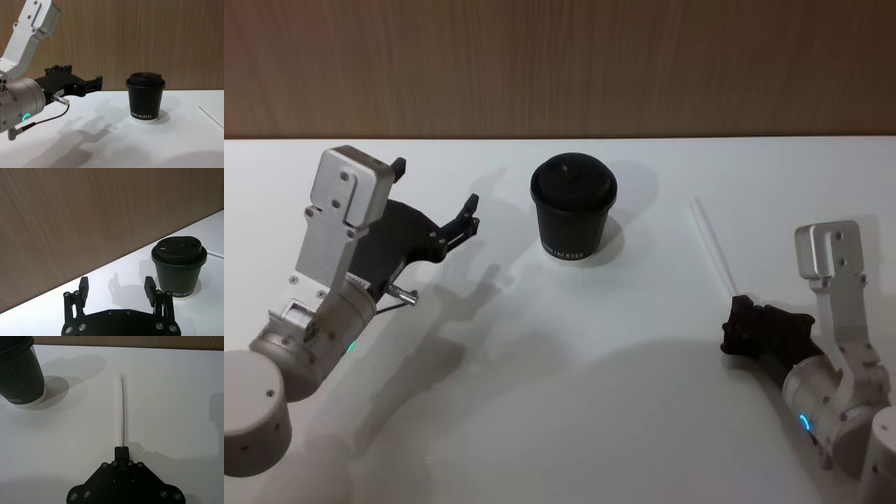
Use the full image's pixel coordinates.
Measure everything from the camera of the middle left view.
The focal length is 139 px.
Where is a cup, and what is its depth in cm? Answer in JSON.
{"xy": [179, 266], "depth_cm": 20.4}
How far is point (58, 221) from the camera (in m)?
0.323
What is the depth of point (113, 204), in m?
0.369
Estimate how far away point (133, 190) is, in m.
0.379
